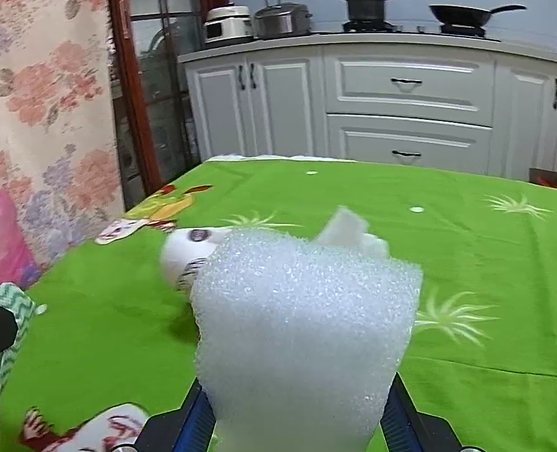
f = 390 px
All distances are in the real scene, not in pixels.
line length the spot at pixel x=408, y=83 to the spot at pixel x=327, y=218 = 4.5 feet
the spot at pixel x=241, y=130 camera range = 6.4 feet
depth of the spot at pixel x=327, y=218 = 1.1 feet
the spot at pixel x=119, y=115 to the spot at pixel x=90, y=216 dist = 4.7 feet
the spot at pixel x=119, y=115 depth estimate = 6.2 feet
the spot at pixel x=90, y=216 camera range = 2.3 feet
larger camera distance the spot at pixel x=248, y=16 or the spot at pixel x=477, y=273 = The spot at pixel x=248, y=16
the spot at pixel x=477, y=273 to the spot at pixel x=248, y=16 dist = 6.8 feet
